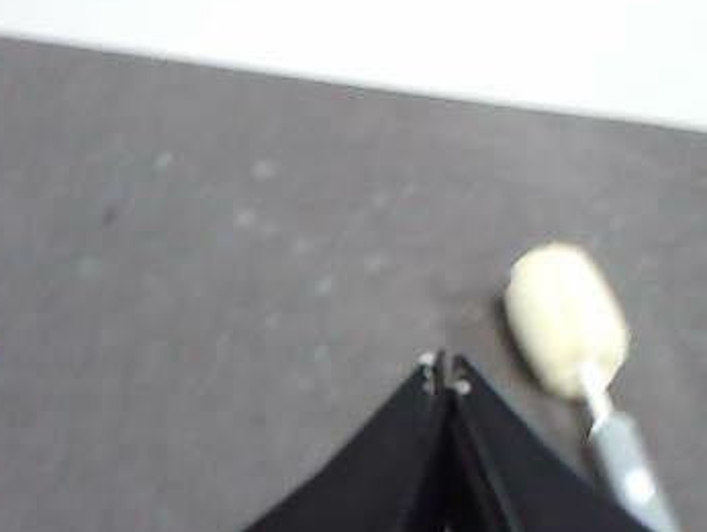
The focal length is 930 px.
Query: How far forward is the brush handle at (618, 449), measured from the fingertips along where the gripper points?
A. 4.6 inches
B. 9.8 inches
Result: B
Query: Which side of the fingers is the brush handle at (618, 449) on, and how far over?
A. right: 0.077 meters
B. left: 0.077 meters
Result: A
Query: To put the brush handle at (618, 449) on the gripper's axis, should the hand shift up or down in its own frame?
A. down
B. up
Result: A
